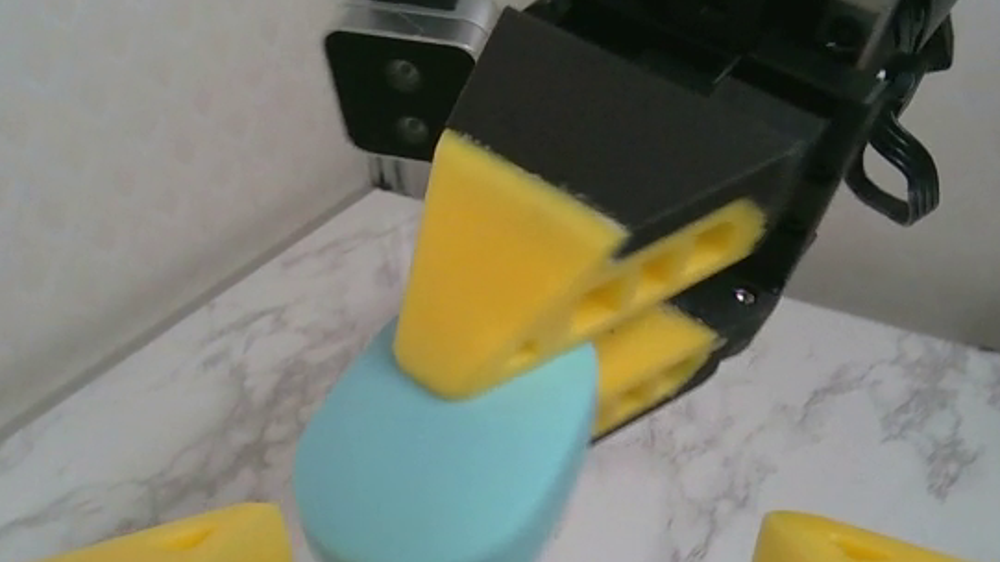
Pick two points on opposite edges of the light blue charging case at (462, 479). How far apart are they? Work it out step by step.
Physical size: about 4.3 cm
Edges: (294, 462), (569, 490)
Size in the image = sqrt((569 - 294)^2 + (490 - 462)^2) = 276 px
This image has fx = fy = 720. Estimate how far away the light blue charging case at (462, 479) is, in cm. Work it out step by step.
Distance = focal length * physical size / size in the image = 720 * 4.3 / 276 = 11.2 cm
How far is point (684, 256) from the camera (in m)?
0.12
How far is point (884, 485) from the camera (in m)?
0.48
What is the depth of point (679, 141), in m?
0.11
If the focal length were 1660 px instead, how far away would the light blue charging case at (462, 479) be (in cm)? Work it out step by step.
Distance = focal length * physical size / size in the image = 1660 * 4.3 / 276 = 25.9 cm
